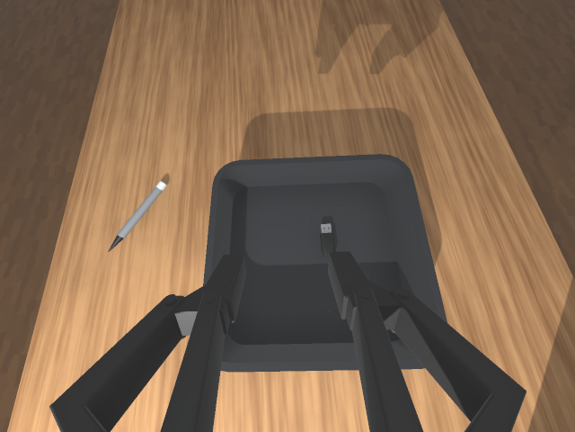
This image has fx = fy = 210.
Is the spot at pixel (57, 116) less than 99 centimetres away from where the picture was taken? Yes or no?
no
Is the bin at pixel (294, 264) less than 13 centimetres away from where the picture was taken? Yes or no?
no
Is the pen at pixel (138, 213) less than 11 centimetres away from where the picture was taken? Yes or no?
no
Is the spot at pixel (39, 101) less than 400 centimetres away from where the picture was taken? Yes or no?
yes
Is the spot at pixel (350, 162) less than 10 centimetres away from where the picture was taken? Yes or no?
no
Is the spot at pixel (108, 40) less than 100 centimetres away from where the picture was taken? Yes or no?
no
